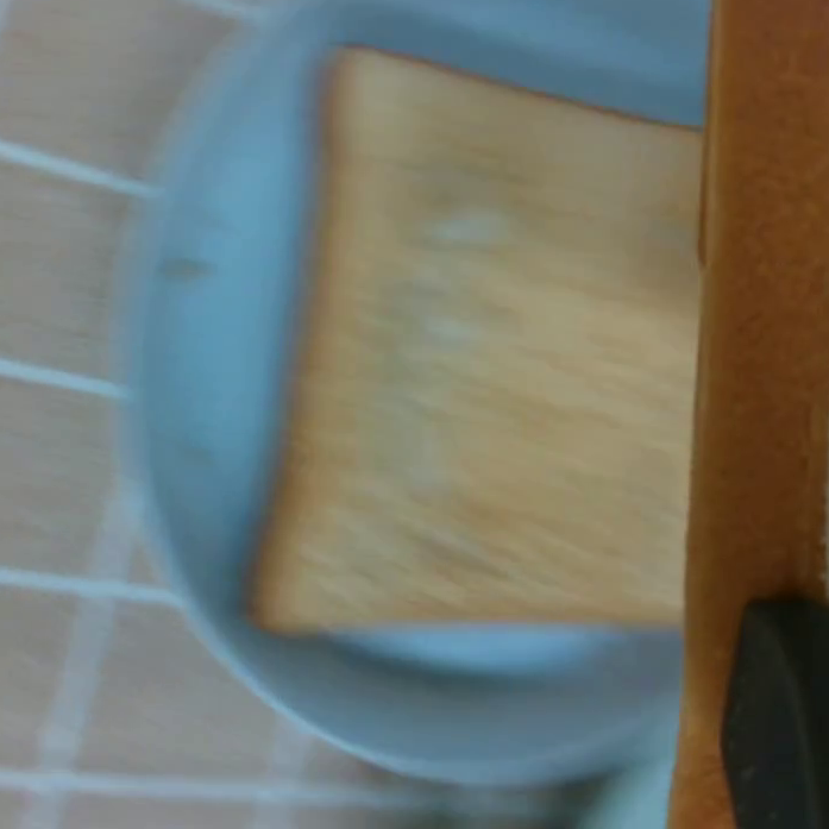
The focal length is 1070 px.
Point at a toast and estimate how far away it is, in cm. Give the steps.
Position in the image: (485, 468)
Edge pixels: (464, 621), (539, 94)
Apparent size = sqrt((539 - 464)**2 + (621 - 94)**2) = 532 px
Physical size ~ 10.8 cm
Depth = focal length * physical size / apparent size = 1070 * 10.8 / 532 = 21.7 cm
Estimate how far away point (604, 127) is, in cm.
22.2
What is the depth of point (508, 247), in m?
0.215
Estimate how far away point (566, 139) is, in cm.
21.9
